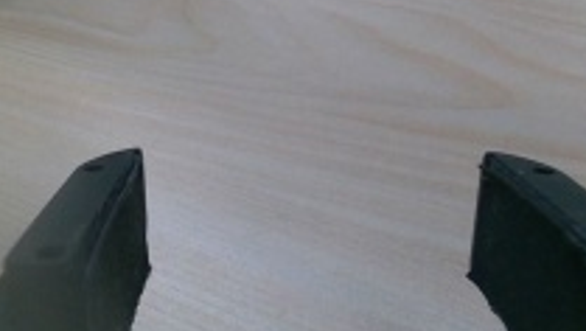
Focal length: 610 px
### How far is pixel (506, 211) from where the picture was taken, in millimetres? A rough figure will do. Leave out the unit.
93

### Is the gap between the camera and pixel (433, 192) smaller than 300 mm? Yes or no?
Yes.

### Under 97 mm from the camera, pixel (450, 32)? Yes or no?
No.

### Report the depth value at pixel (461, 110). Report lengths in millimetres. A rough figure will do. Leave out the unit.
174

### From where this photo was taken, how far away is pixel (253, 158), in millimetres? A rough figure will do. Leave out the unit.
175

